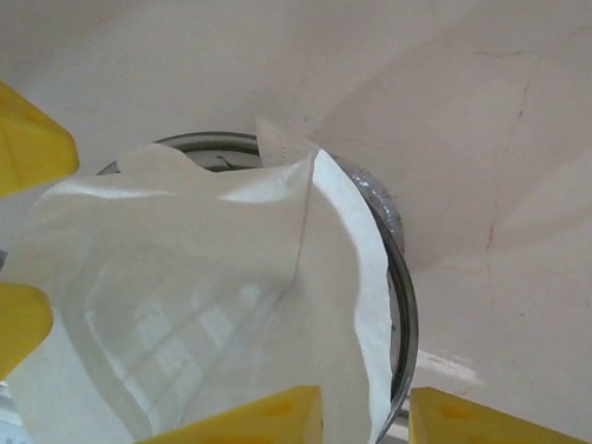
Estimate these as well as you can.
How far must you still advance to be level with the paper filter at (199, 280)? 4.2 centimeters.
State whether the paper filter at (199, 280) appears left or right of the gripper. Left.
